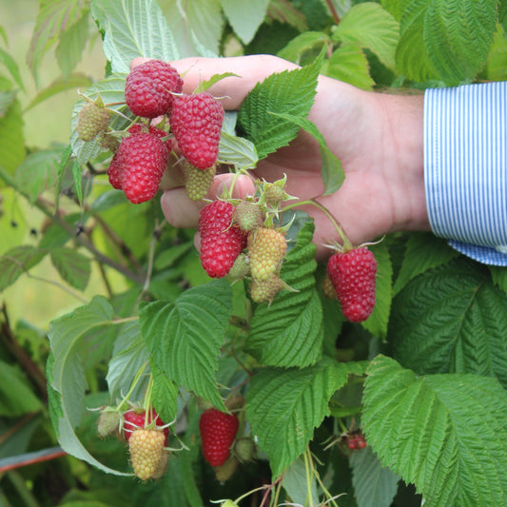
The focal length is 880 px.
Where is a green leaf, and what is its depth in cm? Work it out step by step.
Position in the image: (72, 374)
Endpoints: (70, 454), (76, 309)
Size in the image = √((76 - 70)² + (454 - 309)²) = 145 px
True size ≈ 7.2 cm
Distance from the camera = focal length × true size / size in the image = 880 × 7.2 / 145 = 43.7 cm
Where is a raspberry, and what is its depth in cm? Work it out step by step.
Position in the image: (197, 127)
Endpoints: (193, 95), (203, 168)
Size in the image = √((203 - 193)² + (168 - 95)²) = 74 px
True size ≈ 3.2 cm
Distance from the camera = focal length × true size / size in the image = 880 × 3.2 / 74 = 38.1 cm
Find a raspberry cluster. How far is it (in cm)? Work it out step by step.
Position in the image: (160, 142)
Endpoints: (78, 119), (217, 144)
Size in the image = √((217 - 78)² + (144 - 119)²) = 141 px
True size ≈ 6.2 cm
Distance from the camera = focal length × true size / size in the image = 880 × 6.2 / 141 = 38.7 cm
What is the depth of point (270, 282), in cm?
38.6
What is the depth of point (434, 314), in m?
0.492
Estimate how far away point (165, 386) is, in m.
0.421
